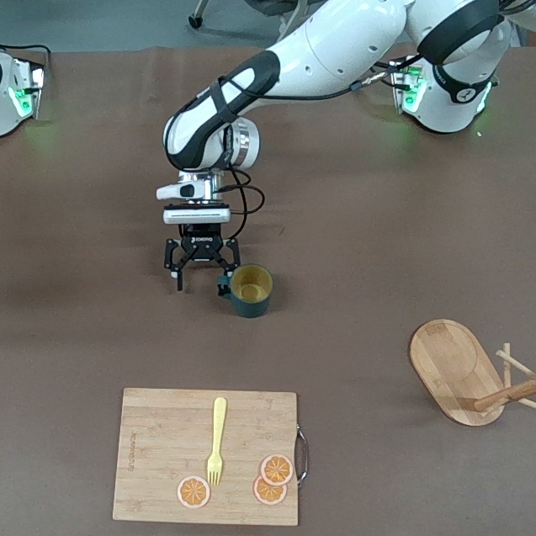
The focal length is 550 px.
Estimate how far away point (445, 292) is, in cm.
114.3
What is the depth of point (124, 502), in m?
0.988
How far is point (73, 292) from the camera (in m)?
1.156
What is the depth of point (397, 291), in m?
1.139
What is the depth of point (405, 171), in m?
1.244
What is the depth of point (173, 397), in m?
1.053
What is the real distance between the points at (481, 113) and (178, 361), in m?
0.899
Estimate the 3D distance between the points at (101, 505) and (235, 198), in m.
0.683
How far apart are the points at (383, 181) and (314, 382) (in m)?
0.488
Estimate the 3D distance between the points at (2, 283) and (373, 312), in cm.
76.9
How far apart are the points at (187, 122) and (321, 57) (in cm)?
23.7
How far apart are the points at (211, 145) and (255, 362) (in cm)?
42.7
